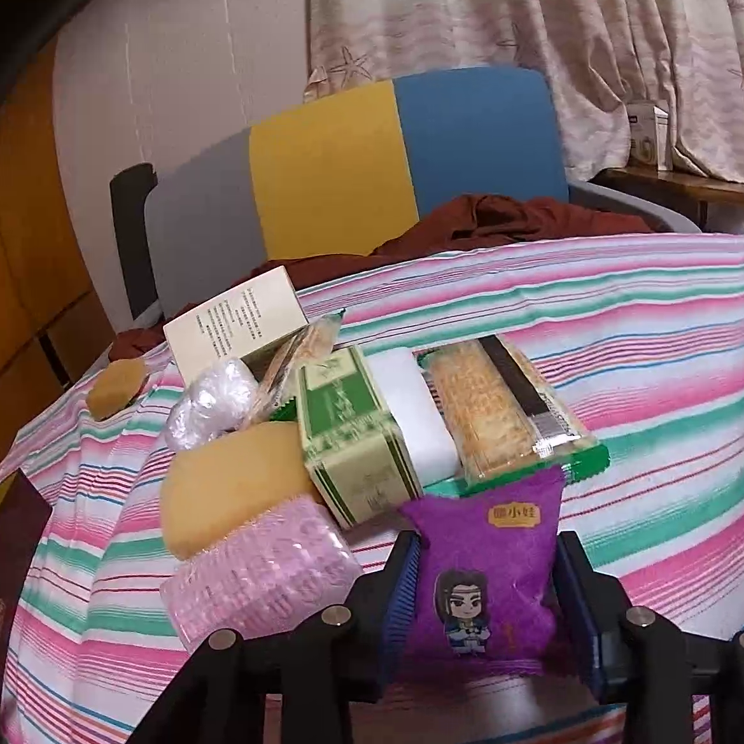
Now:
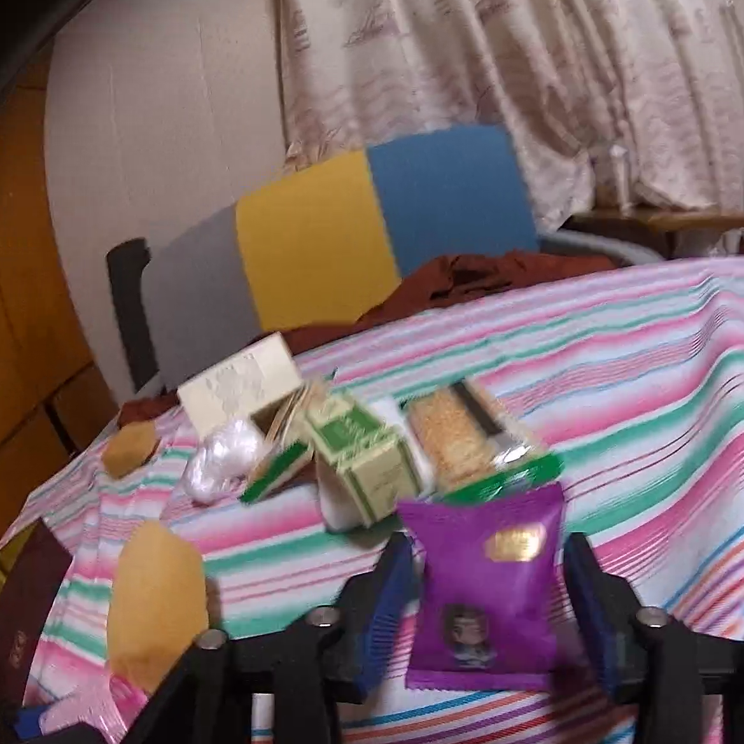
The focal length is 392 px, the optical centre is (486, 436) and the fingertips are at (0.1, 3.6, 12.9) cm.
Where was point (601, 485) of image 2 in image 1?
[651, 489]
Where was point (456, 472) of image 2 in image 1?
[489, 457]
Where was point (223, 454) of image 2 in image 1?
[210, 404]
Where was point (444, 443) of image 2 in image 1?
[473, 414]
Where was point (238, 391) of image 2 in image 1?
[231, 330]
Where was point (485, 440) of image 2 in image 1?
[523, 419]
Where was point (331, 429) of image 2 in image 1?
[321, 398]
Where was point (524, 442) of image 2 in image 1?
[567, 428]
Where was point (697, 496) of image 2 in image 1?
out of view
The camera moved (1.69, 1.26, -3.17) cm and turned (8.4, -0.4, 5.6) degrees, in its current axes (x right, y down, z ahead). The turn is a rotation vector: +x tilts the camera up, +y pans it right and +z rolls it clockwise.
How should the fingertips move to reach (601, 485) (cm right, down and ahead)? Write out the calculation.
In image 1: (651, 489)
Lens distortion: too large to triangulate
Depth by eye ≈ 17.2 cm
Right of the camera ≈ 5.2 cm
Down from the camera ≈ 2.2 cm
Offset = (right, down, depth) - fingertips = (5.2, 2.2, 17.2) - (0.1, 3.6, 12.9) = (5.1, -1.4, 4.3) cm
Between the fingers? no
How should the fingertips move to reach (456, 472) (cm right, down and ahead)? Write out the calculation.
In image 1: (489, 457)
Lens distortion: small
Without the rotation = (489, 457) rotated by (-8.4, 0.4, -5.6) degrees = (497, 515)
Shift in y = 515 - 472 = 43 px
Pixels from centre = 515 - 436 = 79 px
Depth = (focal length × move down - pixels from centre × move ahead) / shift = (392 × 1.26 - 79 × (-3.17)) / 43 = (493.92 - (-250.43)) / 43 = 744.35 / 43 = 17.3 cm
Right of the camera = (x - centre x) × depth / focal length = (456 - 486) × 17.3 / 392 = -1.3 cm
Down from the camera = (y - centre y) × depth / focal length = (472 - 436) × 17.3 / 392 = 1.6 cm
Offset = (right, down, depth) - fingertips = (-1.3, 1.6, 17.3) - (0.1, 3.6, 12.9) = (-1.4, -2.0, 4.4) cm
Between the fingers? no
